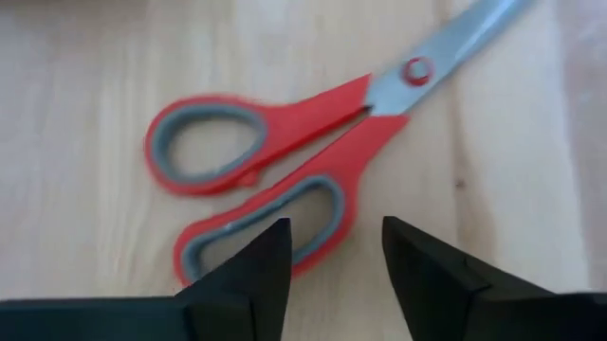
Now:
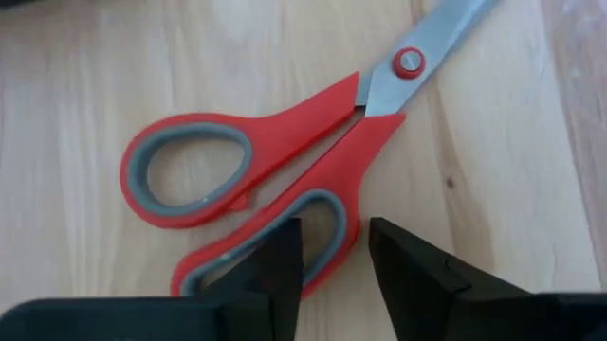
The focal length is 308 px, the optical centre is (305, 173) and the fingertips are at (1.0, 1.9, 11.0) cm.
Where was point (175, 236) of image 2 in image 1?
[187, 202]
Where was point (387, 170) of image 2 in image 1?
[392, 166]
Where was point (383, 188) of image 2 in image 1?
[387, 182]
